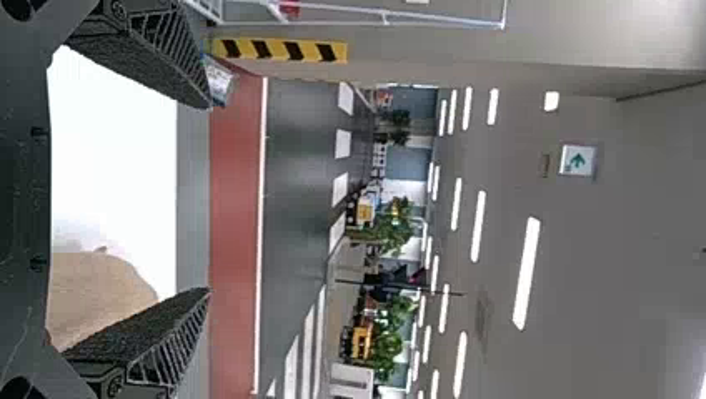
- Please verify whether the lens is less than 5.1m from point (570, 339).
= yes
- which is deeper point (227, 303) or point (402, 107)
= point (402, 107)
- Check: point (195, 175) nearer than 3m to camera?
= yes
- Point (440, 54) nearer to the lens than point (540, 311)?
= yes
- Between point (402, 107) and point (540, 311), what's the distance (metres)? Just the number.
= 11.64
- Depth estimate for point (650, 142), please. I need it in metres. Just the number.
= 2.24
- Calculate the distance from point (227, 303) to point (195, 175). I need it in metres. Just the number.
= 1.08
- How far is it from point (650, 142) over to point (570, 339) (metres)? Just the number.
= 1.70
